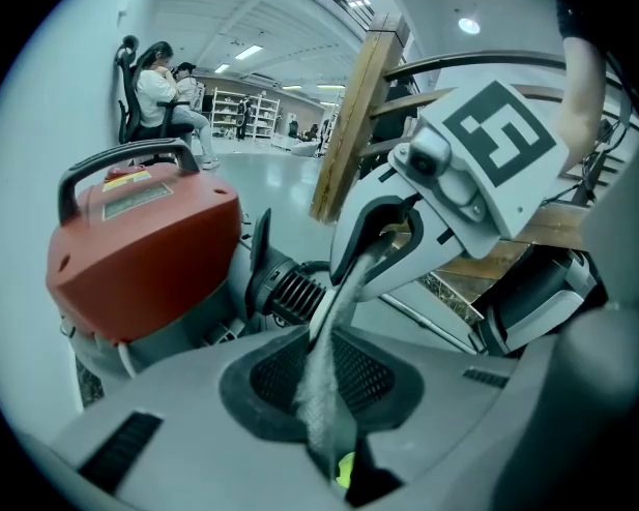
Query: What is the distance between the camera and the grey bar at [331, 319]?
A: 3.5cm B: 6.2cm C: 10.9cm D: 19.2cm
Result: C
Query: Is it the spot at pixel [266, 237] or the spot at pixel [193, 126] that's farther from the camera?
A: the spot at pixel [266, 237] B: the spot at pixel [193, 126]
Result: B
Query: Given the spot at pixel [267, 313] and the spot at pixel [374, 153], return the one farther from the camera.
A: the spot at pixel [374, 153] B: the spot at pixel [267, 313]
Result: A
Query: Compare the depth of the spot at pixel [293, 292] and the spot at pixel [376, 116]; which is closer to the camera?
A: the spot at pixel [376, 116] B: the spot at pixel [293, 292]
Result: B
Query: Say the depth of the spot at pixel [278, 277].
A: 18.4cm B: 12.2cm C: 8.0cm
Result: B
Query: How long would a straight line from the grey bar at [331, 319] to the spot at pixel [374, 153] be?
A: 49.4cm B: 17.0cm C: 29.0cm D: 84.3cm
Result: D
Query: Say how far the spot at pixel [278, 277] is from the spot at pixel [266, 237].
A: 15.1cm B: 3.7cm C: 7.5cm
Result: B
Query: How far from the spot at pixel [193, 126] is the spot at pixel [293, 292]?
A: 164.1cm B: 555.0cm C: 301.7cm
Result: A
